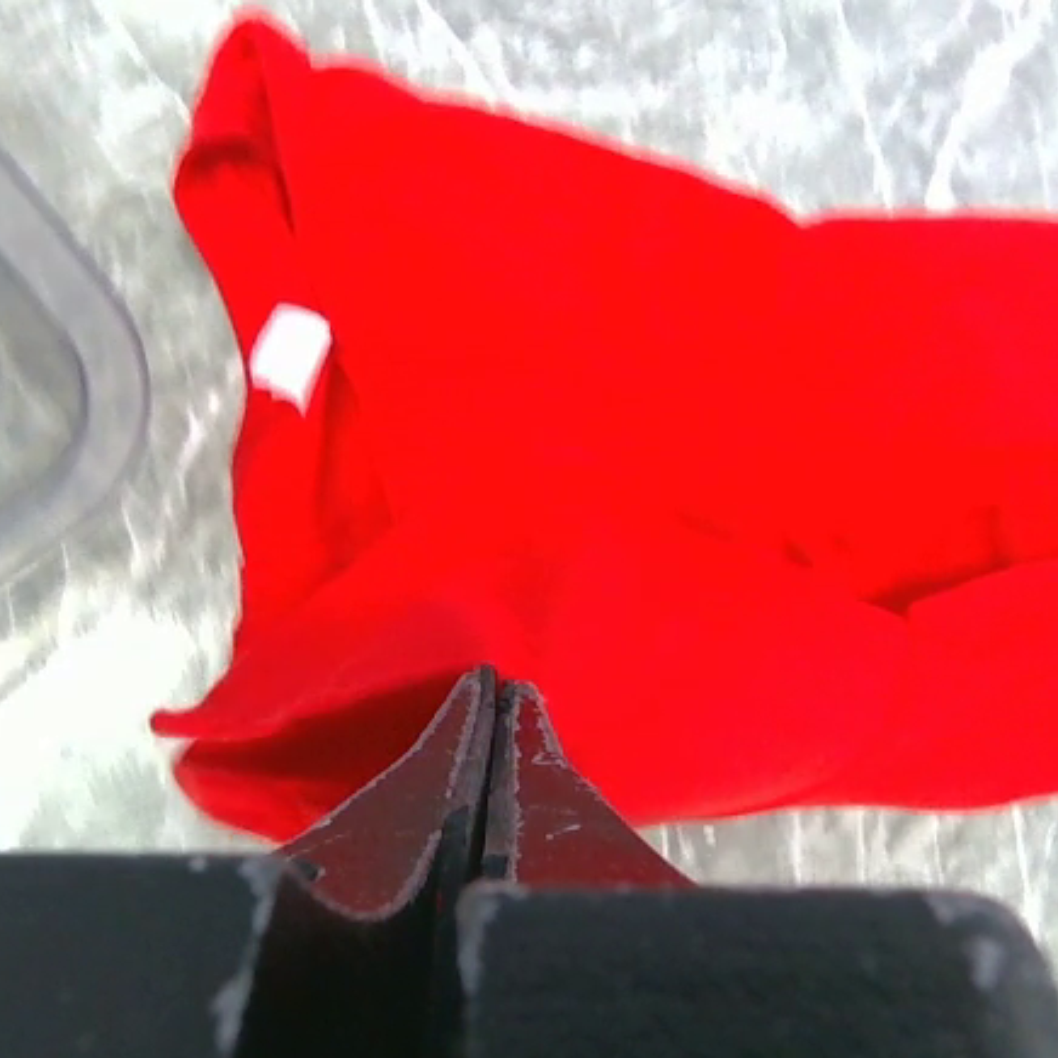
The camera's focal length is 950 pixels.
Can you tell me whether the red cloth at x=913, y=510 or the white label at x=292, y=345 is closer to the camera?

the white label

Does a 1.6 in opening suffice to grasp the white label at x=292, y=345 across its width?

yes

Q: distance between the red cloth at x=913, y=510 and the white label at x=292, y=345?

approx. 23.8 cm

